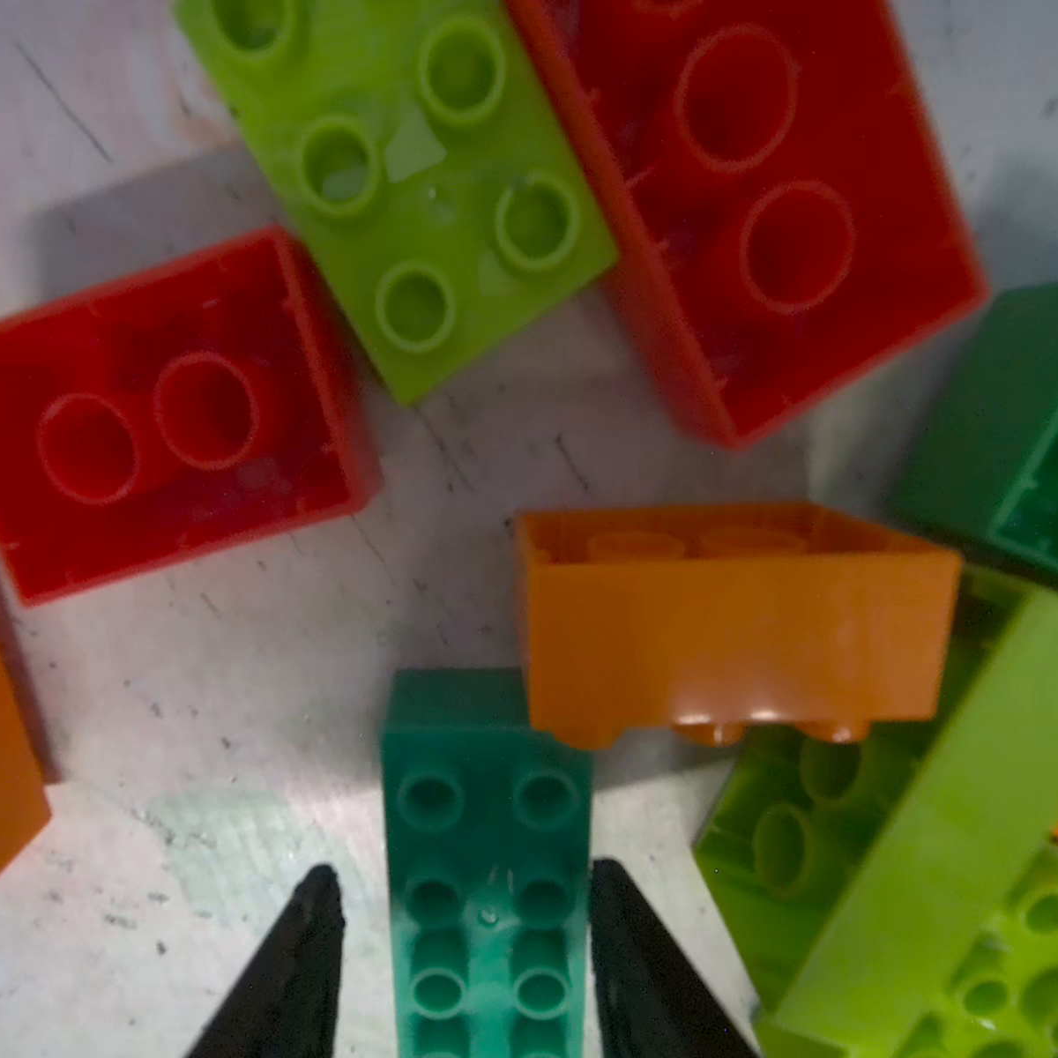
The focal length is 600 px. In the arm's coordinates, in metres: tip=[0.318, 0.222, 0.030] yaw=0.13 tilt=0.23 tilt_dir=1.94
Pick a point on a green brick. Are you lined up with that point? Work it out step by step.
Green brick: at (484, 808)
Spot straight below the gripper: (454, 886)
Gap right in the image ≈ 0.004 m
Gap up in the image ≈ 0.015 m
Image right, in the arm's axes = (cos(yaw), sin(yaw)) = (cos(0.13), sin(0.13)) = (0.992, 0.130)
Image up, in the arm's axes = (-sin(yaw), cos(yaw)) = (-0.130, 0.992)
Move = gap right · image right + gap up · image up = 0.004 · (0.992, 0.130) + 0.015 · (-0.130, 0.992) = (0.002, 0.015) m
Goal = tip + move = (0.318, 0.222) + (0.002, 0.015) = (0.320, 0.237) m
Distance to move = √(0.002² + 0.015²) = 0.015 m
Lined up (within 0.02 m)? 0.015 < 0.02, so yes
